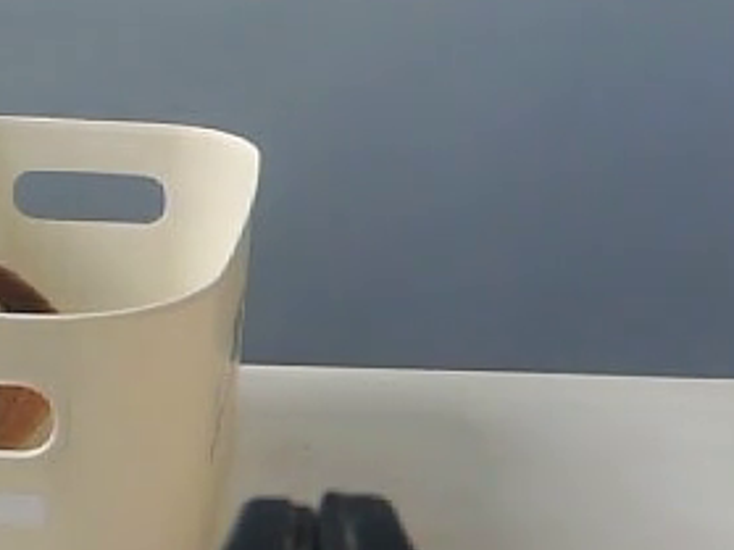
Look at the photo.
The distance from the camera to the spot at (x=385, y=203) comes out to 97.5 centimetres.
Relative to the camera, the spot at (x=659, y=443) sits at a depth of 64.2 centimetres.
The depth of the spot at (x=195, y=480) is 46.1 centimetres.
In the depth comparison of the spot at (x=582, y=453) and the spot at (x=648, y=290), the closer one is the spot at (x=582, y=453).
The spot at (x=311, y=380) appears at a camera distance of 69.5 centimetres.
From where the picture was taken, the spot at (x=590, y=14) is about 92.4 centimetres away.
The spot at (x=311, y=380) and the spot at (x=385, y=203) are 30.3 centimetres apart.
